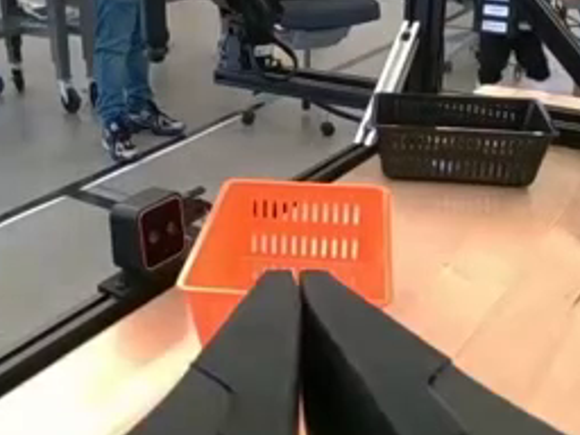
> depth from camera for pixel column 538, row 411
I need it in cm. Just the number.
38.7
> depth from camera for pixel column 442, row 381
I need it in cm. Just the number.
7.2
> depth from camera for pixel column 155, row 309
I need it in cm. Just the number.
46.6
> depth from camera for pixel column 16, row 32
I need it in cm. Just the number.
347.8
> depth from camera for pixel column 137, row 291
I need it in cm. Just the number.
47.5
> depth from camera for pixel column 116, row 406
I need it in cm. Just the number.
38.0
